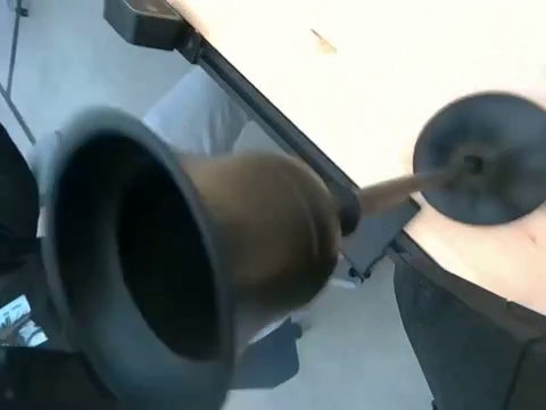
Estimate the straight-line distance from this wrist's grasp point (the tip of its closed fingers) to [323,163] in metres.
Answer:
0.16

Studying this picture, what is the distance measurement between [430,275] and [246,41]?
0.24m

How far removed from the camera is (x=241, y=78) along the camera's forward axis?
0.29 m

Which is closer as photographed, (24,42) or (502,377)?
(502,377)

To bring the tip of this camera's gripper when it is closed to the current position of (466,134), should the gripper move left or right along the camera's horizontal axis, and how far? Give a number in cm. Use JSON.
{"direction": "right", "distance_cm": 9.2}

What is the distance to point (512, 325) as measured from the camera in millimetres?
66

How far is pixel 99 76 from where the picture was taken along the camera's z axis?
1835mm

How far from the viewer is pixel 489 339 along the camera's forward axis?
6.8cm

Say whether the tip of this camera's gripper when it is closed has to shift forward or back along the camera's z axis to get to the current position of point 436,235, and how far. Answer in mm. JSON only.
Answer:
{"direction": "forward", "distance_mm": 110}

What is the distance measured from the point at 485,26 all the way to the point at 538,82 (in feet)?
0.12

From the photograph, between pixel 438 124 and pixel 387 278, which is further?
pixel 387 278

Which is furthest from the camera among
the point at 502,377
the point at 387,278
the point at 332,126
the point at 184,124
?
the point at 387,278

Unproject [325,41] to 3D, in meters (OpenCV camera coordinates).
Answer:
(0.034, -0.106, 0.239)

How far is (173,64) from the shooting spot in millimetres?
1473

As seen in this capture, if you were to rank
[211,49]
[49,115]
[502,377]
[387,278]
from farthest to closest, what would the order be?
[49,115], [387,278], [211,49], [502,377]

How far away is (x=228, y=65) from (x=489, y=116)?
193 mm

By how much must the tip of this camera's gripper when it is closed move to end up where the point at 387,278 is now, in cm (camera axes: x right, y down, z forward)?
(29.5, 17.7, 87.6)

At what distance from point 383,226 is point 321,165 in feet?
0.20

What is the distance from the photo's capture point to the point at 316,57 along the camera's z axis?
24.6 cm

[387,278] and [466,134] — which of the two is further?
[387,278]

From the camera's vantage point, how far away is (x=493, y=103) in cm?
18.6

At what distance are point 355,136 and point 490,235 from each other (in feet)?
0.32

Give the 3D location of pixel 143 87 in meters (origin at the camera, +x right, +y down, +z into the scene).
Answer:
(-0.568, -0.518, 1.620)

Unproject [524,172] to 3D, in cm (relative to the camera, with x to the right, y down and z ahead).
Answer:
(12.3, -1.6, 18.0)

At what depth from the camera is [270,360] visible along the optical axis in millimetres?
776

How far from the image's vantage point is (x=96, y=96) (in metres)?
1.90

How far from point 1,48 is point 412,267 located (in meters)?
3.49
